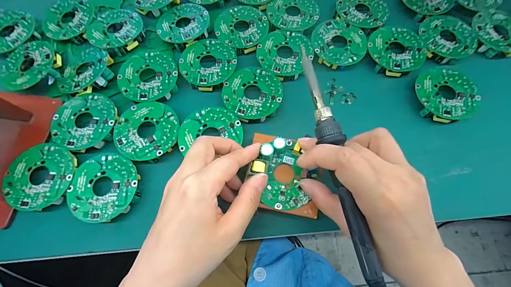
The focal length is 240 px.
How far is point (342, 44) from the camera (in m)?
0.28
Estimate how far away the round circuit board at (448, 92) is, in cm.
26.4
